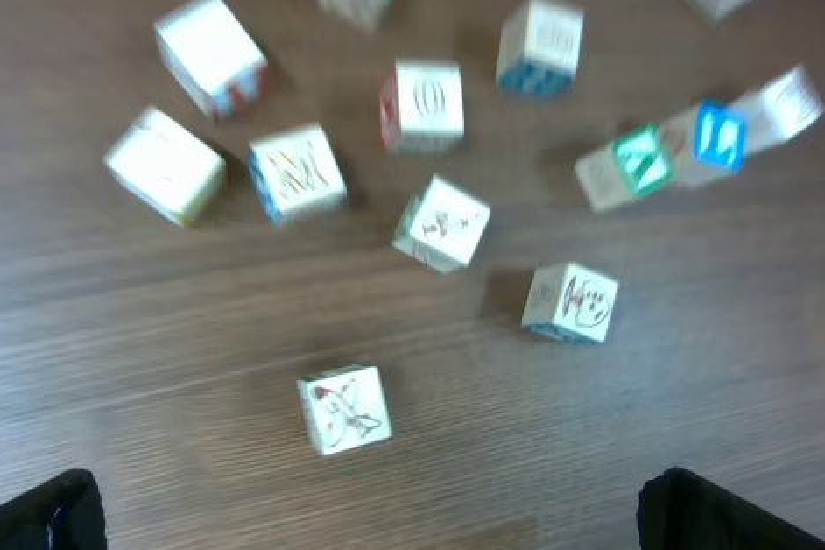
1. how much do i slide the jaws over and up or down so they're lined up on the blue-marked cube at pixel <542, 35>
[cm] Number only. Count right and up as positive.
8, 7
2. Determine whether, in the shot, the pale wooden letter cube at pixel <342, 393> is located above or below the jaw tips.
above
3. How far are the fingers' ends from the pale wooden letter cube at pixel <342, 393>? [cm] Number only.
13
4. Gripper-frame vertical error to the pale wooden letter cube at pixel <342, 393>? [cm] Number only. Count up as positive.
-6
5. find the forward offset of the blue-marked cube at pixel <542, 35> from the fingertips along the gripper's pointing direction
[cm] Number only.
22
